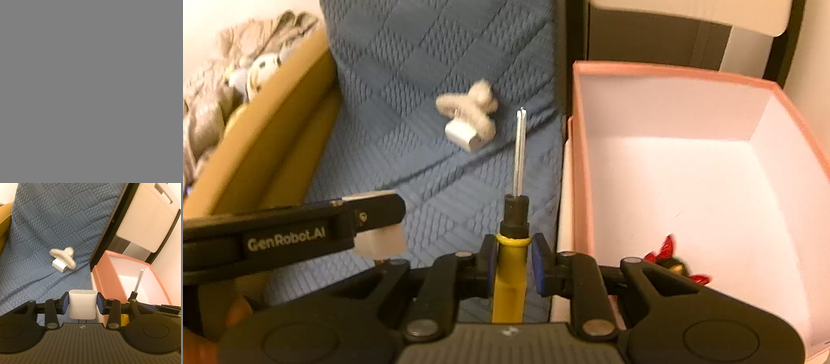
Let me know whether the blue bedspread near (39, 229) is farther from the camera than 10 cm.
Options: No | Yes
Yes
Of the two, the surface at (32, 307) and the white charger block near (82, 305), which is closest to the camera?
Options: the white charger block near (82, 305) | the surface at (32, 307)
the surface at (32, 307)
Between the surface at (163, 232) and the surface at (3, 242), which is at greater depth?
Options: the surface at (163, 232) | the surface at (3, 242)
the surface at (163, 232)
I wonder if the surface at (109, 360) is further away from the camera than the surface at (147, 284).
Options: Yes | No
No
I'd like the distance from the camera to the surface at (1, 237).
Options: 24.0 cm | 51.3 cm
24.0 cm
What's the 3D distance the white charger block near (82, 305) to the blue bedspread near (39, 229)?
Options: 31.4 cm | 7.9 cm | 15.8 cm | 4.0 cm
31.4 cm
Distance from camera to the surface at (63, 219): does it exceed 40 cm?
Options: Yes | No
No
